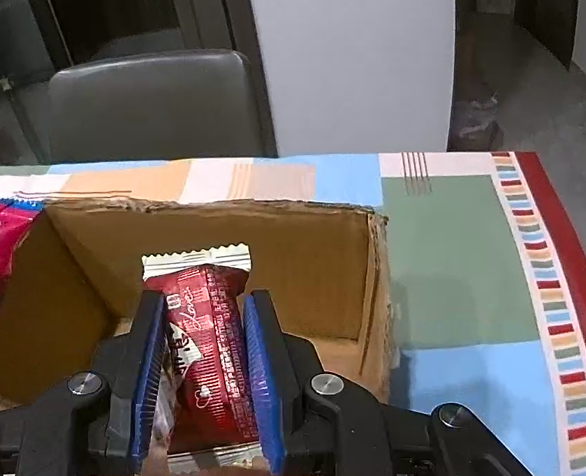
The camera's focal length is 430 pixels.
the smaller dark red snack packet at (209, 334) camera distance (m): 0.113
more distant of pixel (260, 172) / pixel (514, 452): pixel (260, 172)
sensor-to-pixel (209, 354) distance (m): 0.110
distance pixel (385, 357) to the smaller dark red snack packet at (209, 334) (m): 0.090
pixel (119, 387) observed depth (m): 0.079
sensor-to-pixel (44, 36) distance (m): 1.244
